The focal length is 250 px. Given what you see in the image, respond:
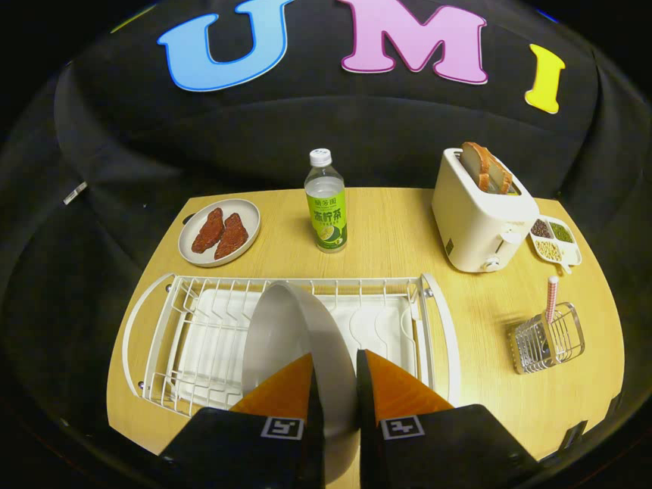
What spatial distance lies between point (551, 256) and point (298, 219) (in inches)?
22.99

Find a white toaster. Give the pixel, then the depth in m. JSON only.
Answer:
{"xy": [481, 215], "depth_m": 0.300}

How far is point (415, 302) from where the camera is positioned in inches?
14.08

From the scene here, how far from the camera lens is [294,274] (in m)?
0.442

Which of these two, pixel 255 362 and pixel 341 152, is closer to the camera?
pixel 255 362

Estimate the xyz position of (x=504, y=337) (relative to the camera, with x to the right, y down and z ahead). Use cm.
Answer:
(29.2, 17.4, 30.2)

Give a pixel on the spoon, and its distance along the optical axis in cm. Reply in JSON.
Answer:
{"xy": [551, 300], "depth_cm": 20.9}

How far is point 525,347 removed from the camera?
25.3 centimetres

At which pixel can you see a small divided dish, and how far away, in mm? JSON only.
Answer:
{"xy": [556, 241], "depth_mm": 394}

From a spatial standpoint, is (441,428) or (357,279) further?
(357,279)

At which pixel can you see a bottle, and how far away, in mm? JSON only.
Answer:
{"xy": [326, 204], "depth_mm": 370}

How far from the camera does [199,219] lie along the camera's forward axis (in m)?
0.545

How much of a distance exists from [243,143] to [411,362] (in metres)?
0.636

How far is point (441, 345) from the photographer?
31.8cm

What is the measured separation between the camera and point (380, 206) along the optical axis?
550 millimetres

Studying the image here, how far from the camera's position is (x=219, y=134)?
0.525 m

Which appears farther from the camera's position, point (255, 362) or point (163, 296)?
point (163, 296)

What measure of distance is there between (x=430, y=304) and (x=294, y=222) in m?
0.338

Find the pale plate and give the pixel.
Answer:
(288, 331)

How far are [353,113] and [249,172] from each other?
32.6 centimetres

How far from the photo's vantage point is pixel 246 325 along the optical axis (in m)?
0.367

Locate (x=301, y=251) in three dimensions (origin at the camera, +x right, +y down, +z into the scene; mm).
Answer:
(-47, 16, 479)

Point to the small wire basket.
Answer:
[546, 344]
